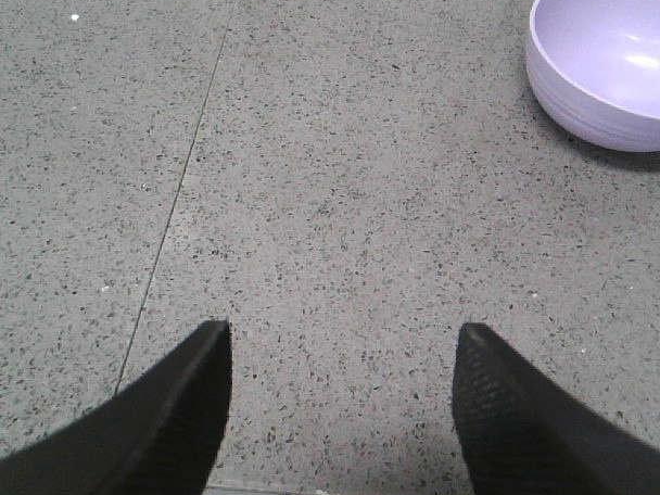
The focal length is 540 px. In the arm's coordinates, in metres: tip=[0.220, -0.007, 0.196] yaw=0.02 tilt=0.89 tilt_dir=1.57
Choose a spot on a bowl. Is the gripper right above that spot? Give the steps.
Bowl: pixel (611, 46)
Spot straight below the gripper: (331, 452)
Error right in the image ≈ 0.185 m
Error up in the image ≈ 0.259 m
Image right, in the arm's axes = (cos(yaw), sin(yaw)) = (cos(0.02), sin(0.02)) = (1.000, 0.020)
Image up, in the arm's axes = (-sin(yaw), cos(yaw)) = (-0.020, 1.000)
Move = error right × image right + error up × image up = 0.185 × (1.000, 0.020) + 0.259 × (-0.020, 1.000) = (0.180, 0.263) m
New position = tip + move = (0.220, -0.007) + (0.180, 0.263) = (0.400, 0.256) m
Distance to move = √(0.180² + 0.263²) = 0.319 m
Lined up (within 0.02 m)? 0.319 ≥ 0.02, so no
